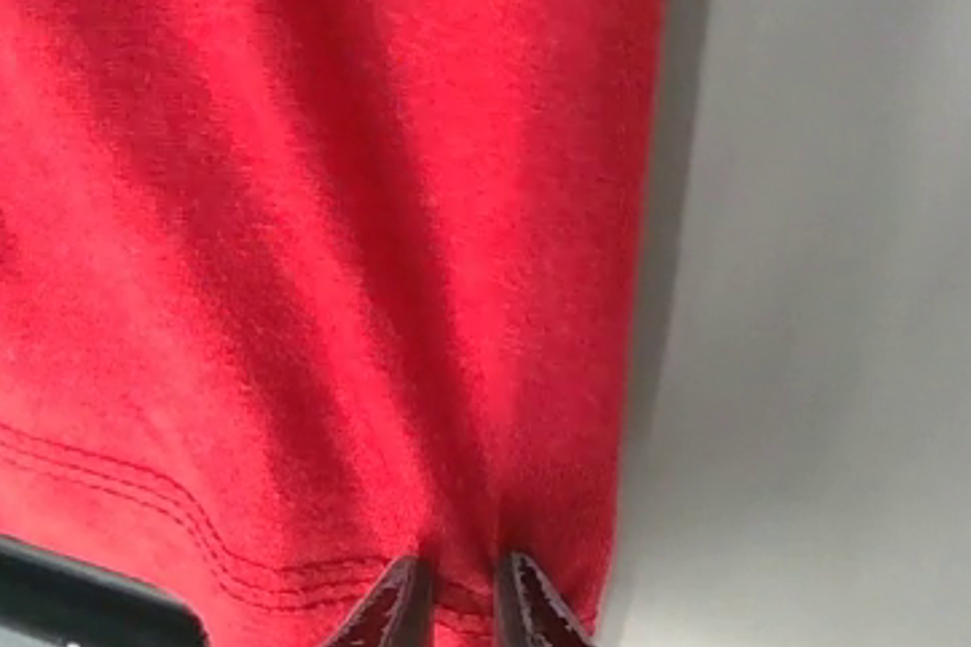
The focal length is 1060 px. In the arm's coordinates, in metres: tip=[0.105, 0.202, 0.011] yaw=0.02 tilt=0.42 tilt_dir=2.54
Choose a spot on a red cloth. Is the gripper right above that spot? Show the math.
Red cloth: at (140, 154)
Going straight down, the gripper lands at: (461, 573)
Gap right in the image ~ -0.036 m
Gap up in the image ~ 0.059 m
Image right, in the arm's axes = (cos(yaw), sin(yaw)) = (cos(0.02), sin(0.02)) = (1.000, 0.020)
Image up, in the arm's axes = (-sin(yaw), cos(yaw)) = (-0.020, 1.000)
Move = gap right * image right + gap up * image up = -0.036 * (1.000, 0.020) + 0.059 * (-0.020, 1.000) = (-0.037, 0.058) m
Target = tip + move = (0.105, 0.202) + (-0.037, 0.058) = (0.068, 0.260) m
Length of the move = sqrt((-0.037)**2 + 0.058**2) = 0.069 m
Lined up (within 0.02 m)? 0.069 >= 0.02, so no
